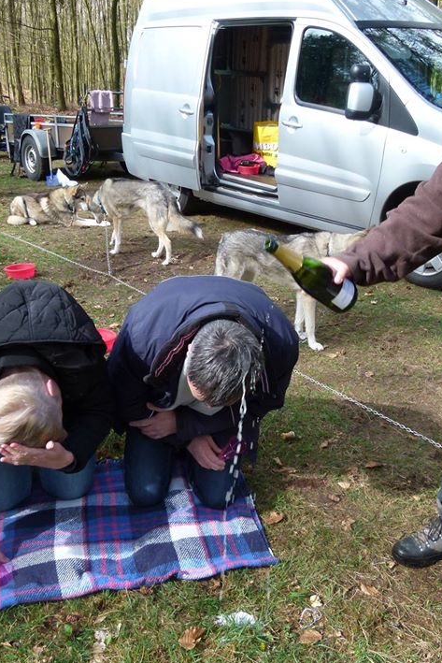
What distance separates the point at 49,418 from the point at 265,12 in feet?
19.6

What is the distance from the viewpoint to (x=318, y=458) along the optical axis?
359 centimetres

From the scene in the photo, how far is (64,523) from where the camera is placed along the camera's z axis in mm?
2987

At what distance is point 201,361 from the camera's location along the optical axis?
227 centimetres

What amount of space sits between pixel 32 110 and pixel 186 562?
16382 mm

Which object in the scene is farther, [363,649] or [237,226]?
[237,226]

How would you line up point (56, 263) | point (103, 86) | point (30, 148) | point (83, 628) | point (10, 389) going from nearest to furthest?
point (10, 389) < point (83, 628) < point (56, 263) < point (30, 148) < point (103, 86)

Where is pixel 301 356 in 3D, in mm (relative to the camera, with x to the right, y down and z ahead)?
(632, 197, 4854)

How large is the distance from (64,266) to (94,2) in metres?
12.4

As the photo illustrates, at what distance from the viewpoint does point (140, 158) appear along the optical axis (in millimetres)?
8792

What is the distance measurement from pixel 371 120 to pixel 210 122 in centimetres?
252

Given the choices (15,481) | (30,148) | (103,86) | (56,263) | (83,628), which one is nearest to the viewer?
(83,628)

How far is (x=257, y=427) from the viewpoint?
307 centimetres

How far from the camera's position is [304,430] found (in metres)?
3.84

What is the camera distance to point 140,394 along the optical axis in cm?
280

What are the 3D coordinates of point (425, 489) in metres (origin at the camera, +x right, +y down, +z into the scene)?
(1.11, 0.85, 3.34)

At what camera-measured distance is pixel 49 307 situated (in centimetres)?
230

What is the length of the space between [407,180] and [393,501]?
3313 mm

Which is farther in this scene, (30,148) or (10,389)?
(30,148)

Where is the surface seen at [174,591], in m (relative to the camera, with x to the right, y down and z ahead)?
(-0.20, 1.11, 2.70)

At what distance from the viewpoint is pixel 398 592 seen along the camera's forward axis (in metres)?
2.70

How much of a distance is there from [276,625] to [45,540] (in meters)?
1.10

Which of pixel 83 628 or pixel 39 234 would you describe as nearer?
pixel 83 628
